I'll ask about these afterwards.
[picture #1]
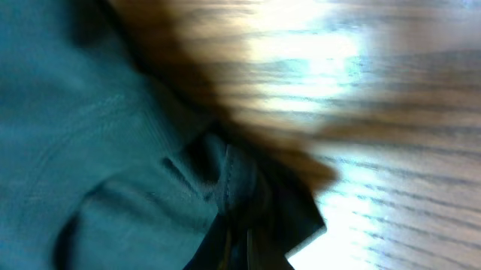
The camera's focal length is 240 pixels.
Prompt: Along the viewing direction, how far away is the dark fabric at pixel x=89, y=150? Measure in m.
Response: about 0.125 m

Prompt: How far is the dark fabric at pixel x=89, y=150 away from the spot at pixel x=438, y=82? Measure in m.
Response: about 0.151 m

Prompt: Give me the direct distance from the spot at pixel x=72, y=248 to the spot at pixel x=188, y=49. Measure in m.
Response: about 0.141 m

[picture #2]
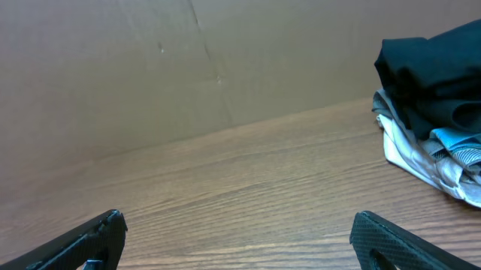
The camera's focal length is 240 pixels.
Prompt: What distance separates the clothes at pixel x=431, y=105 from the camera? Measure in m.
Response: about 0.257 m

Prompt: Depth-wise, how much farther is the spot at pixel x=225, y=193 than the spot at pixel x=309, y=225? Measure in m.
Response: about 0.104 m

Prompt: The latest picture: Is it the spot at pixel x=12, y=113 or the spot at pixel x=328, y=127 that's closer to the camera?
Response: the spot at pixel x=328, y=127

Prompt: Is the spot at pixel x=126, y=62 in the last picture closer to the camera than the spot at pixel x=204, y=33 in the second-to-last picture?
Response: nope

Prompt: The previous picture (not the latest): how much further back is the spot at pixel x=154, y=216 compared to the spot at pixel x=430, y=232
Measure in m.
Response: about 0.029 m

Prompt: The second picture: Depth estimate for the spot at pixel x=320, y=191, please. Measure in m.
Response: about 0.353 m

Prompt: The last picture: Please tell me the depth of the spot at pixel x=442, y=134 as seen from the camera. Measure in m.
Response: about 0.251 m

